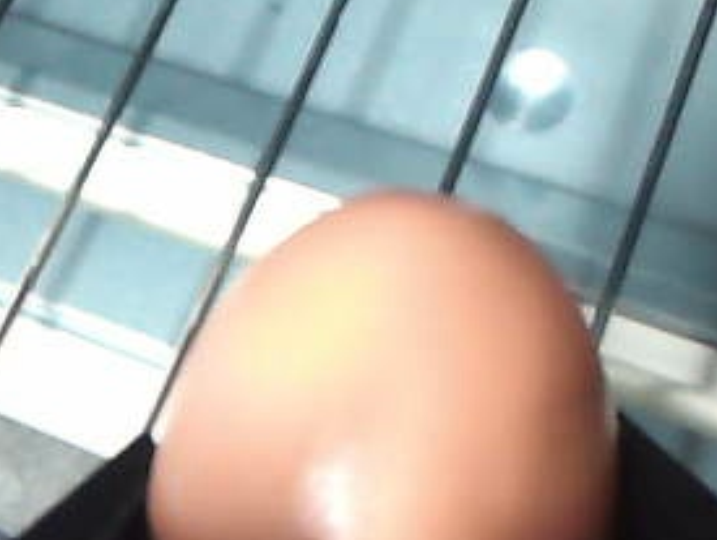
### How much larger is the depth of the rack at pixel (340,14) than that of the egg at pixel (381,510)? In centimetres, please.
around 11.9cm

### Find the distance between the point at (189,30) and the camera. In centimetres, please.
around 22.8cm

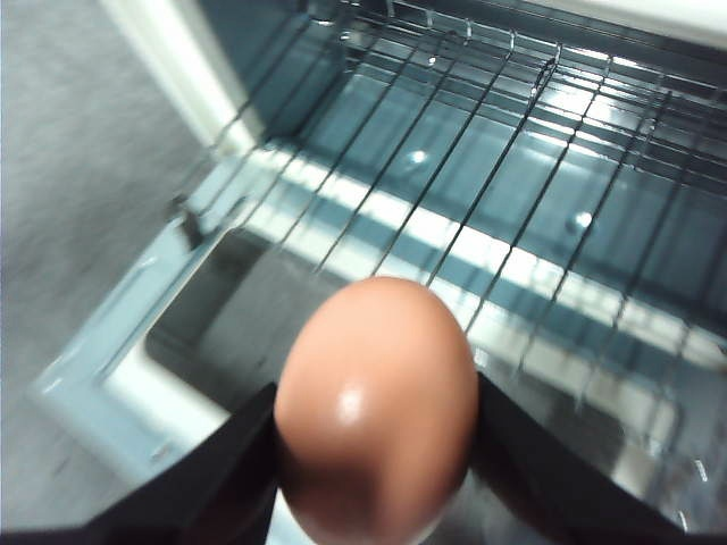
### Find the distance between the egg at pixel (375,402) and the camera. In centimetres, please.
around 9.1cm

